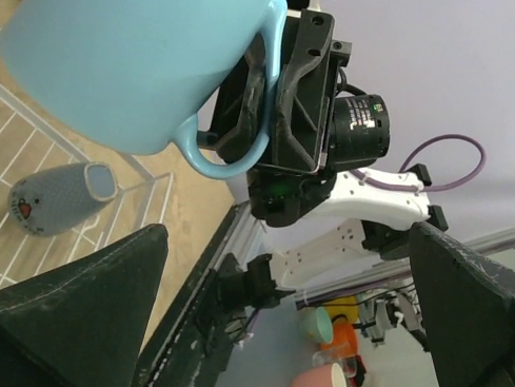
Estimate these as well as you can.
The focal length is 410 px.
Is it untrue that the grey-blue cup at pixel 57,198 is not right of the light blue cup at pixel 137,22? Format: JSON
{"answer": "no"}
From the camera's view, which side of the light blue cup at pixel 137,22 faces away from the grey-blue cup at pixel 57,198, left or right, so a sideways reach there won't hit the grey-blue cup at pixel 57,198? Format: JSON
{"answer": "right"}
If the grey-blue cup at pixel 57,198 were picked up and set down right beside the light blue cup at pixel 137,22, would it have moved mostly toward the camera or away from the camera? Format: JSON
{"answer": "toward the camera"}
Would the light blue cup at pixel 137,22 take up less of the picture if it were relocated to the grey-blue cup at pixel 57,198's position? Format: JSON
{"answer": "yes"}
